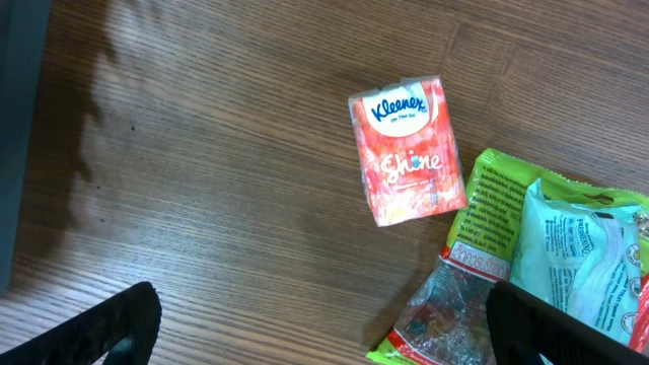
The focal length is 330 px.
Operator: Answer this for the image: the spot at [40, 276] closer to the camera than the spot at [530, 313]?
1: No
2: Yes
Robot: 1: No
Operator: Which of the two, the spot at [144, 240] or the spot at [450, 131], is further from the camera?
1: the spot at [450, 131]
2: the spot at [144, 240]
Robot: 2: the spot at [144, 240]
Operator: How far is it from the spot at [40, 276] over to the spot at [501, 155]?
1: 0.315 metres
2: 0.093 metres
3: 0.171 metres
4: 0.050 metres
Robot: 1: 0.315 metres
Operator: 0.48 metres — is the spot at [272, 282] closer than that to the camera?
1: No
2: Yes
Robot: 2: Yes
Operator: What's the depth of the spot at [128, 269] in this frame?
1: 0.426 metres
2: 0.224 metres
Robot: 2: 0.224 metres
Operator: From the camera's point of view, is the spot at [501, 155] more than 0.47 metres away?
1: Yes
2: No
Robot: 2: No
